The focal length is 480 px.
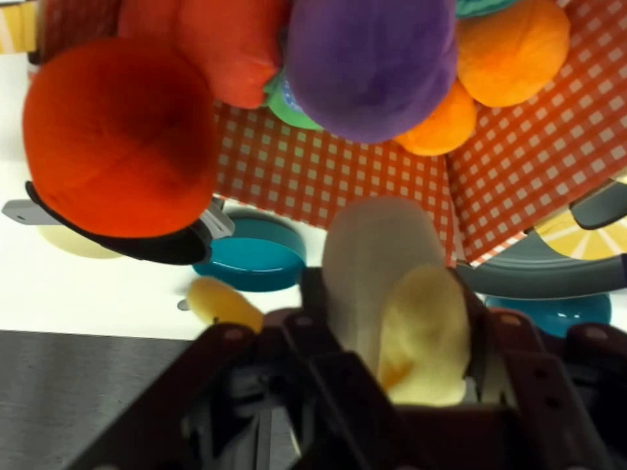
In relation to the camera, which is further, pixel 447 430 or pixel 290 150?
pixel 290 150

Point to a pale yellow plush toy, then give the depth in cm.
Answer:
(428, 339), 13.2 cm

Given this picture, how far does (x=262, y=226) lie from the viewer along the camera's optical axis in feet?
1.515

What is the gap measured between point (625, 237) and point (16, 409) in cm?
129.2

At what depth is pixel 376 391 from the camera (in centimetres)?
9.3

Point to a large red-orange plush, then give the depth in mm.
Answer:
(121, 136), 175 mm

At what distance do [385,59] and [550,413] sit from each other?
13.2cm

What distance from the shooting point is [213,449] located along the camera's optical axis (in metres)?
0.104

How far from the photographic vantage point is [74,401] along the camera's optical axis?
1132 millimetres

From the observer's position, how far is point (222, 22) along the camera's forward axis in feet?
0.635

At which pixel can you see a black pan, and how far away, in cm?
(164,247), 34.9 cm

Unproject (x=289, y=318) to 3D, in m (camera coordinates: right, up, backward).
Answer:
(-0.006, -0.022, -0.127)

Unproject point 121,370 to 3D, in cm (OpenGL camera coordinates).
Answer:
(-47.6, -33.7, -116.3)

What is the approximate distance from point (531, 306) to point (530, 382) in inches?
18.27

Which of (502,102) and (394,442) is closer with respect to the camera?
(394,442)

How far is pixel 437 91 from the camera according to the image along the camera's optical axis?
192 mm

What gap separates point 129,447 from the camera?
0.270 ft

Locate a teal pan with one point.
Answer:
(253, 257)

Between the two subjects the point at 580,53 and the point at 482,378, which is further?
the point at 580,53

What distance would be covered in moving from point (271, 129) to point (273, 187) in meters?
0.036

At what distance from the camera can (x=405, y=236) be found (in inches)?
6.16

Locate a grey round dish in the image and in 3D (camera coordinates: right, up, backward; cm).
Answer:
(545,274), at (23.6, -4.0, -50.5)

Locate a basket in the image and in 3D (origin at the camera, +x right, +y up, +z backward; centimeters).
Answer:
(605, 141), at (14.4, 4.7, -24.7)
